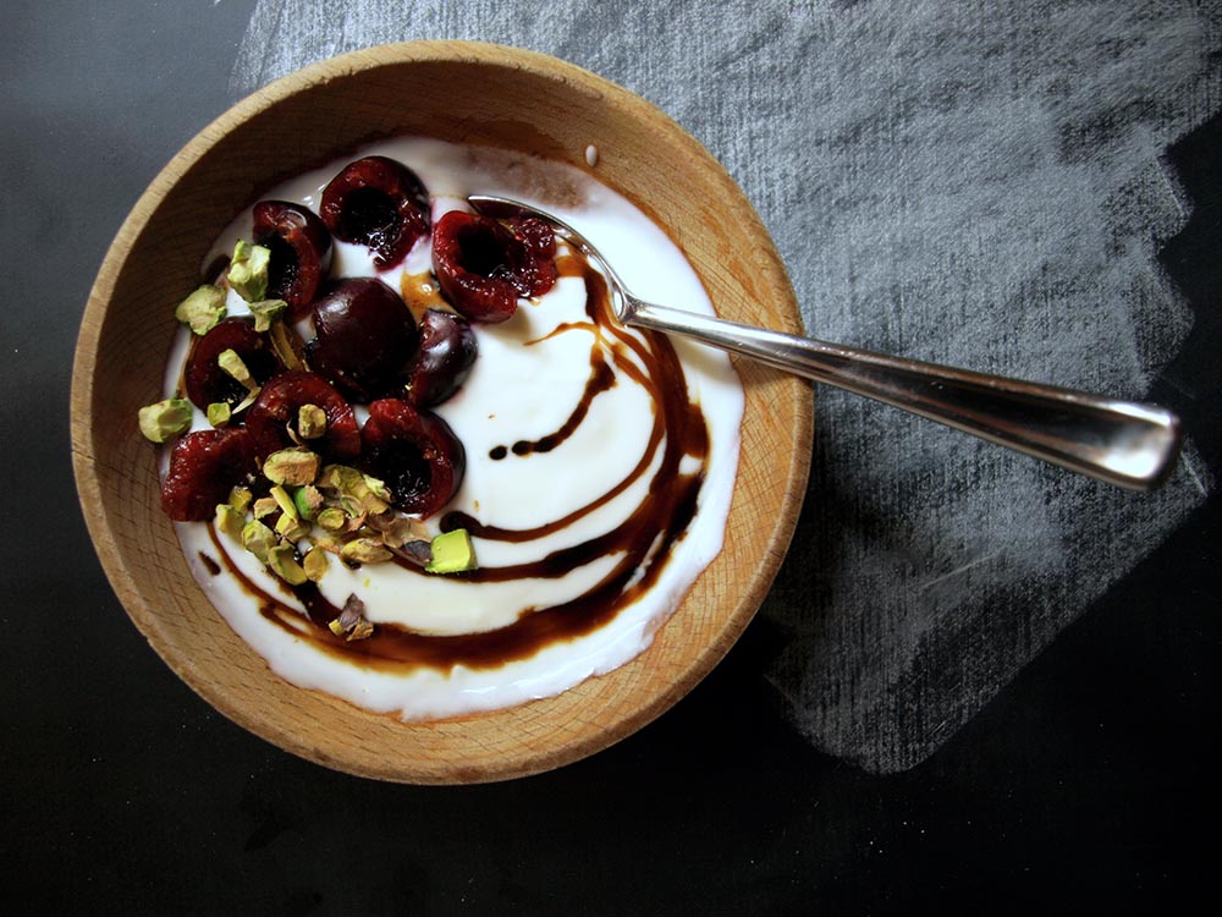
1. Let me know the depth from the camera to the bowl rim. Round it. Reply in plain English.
Approximately 29 centimetres.
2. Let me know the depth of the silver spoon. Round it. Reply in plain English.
Approximately 27 centimetres.
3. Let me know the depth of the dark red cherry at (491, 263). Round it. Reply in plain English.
Approximately 31 centimetres.
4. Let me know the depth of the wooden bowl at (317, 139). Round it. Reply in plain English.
Approximately 31 centimetres.
